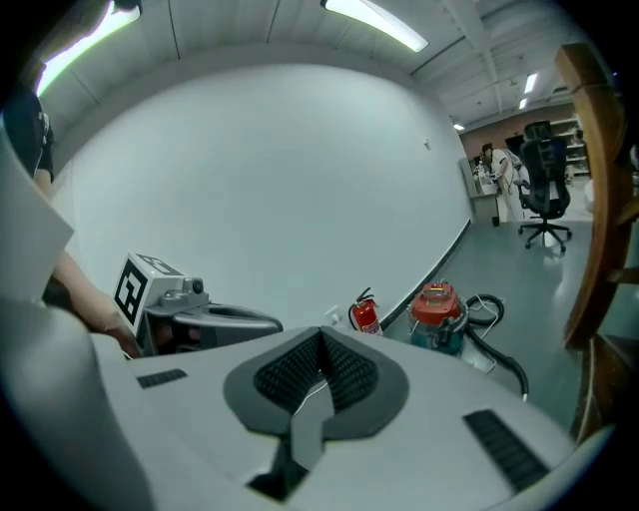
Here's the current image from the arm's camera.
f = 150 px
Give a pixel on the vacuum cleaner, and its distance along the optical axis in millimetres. (437, 305), 537 mm
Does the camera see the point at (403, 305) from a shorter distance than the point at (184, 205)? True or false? false
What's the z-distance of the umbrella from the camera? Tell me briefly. I can't tell, because I don't see any umbrella.
